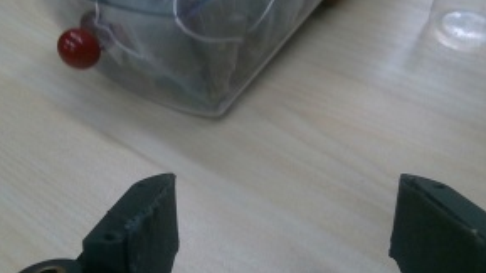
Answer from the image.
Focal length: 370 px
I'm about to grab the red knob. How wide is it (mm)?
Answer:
Approximately 17 mm
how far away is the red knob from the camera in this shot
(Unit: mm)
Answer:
Approximately 155 mm
